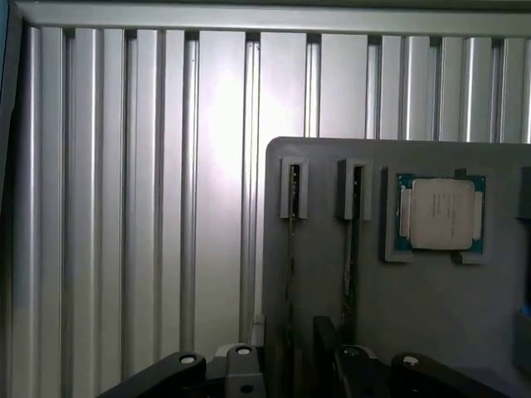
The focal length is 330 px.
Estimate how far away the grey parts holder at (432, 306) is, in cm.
21.1
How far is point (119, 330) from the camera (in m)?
0.22
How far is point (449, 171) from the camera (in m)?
0.20
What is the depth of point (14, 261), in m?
0.22
